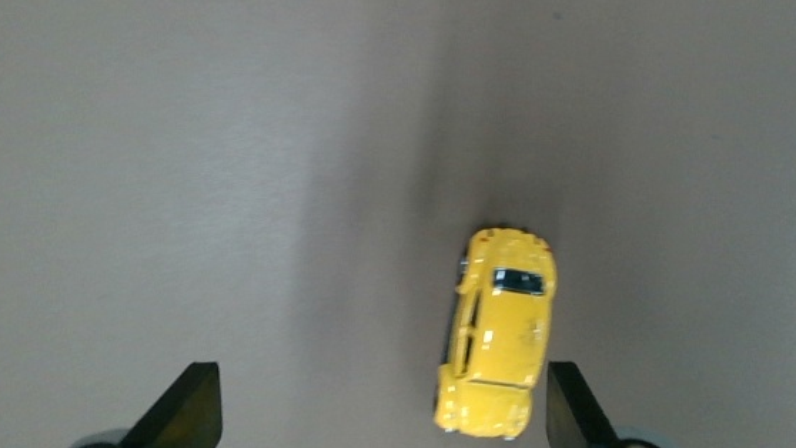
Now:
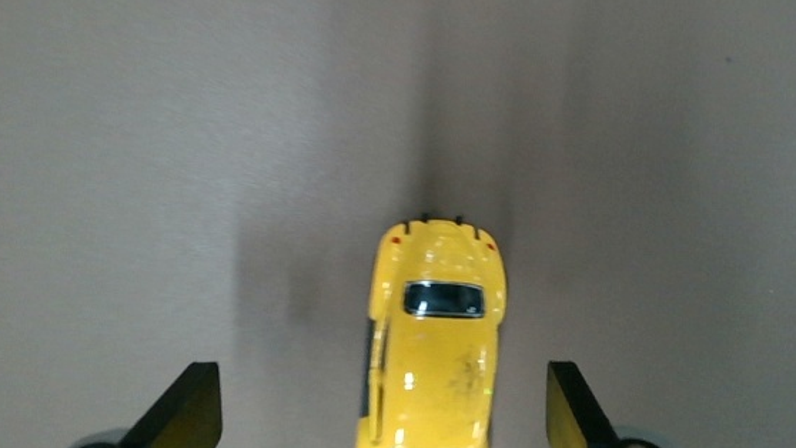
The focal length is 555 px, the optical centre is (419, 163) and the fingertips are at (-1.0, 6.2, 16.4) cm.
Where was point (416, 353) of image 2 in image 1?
[496, 315]
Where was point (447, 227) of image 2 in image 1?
[517, 234]
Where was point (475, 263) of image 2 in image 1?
[536, 259]
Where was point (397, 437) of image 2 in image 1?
[476, 373]
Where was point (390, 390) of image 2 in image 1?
[477, 339]
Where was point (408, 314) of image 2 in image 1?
[492, 288]
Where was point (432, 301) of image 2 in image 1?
[508, 281]
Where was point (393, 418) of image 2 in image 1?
[476, 359]
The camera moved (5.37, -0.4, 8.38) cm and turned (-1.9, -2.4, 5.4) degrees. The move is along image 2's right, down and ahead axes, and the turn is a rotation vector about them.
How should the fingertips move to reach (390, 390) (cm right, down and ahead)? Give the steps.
Match in image 1: (477, 339)
Lens distortion: small
With the camera's turn undone = (477, 339) rotated by (1.9, 2.4, -5.4) degrees = (515, 313)
Disparity in x = 515 − 390 = 125 px
Pixels from centre = 515 − 419 = 96 px
Depth = (focal length × move right − pixels from centre × move ahead) ÷ disparity = (555 × 5.37 − 96 × 8.38) ÷ 125 = (2980.35 − 804.48) ÷ 125 = 2175.87 ÷ 125 = 17.4 cm
Right of the camera = (x − centre x) × depth ÷ focal length = (390 − 419) × 17.4 ÷ 555 = -0.9 cm
Down from the camera = (y − centre y) × depth ÷ focal length = (390 − 163) × 17.4 ÷ 555 = 7.1 cm
Offset = (right, down, depth) − fingertips = (-0.9, 7.1, 17.4) − (-1.0, 6.2, 16.4) = (0.1, 0.9, 1.0) cm
Between the fingers? maybe
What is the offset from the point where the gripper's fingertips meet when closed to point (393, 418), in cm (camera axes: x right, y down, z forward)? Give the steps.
Match in image 1: (476, 359)
Lens distortion: small
With the camera's turn undone = (476, 359) rotated by (1.9, 2.4, -5.4) degrees = (516, 332)
Disparity in x = 516 − 393 = 123 px
Pixels from centre = 516 − 419 = 97 px
Depth = (focal length × move right − pixels from centre × move ahead) ÷ disparity = (555 × 5.37 − 97 × 8.38) ÷ 123 = (2980.35 − 812.86) ÷ 123 = 2167.49 ÷ 123 = 17.6 cm
Right of the camera = (x − centre x) × depth ÷ focal length = (393 − 419) × 17.6 ÷ 555 = -0.8 cm
Down from the camera = (y − centre y) × depth ÷ focal length = (418 − 163) × 17.6 ÷ 555 = 8.1 cm
Offset = (right, down, depth) − fingertips = (-0.8, 8.1, 17.6) − (-1.0, 6.2, 16.4) = (0.2, 1.9, 1.2) cm
Between the fingers? no
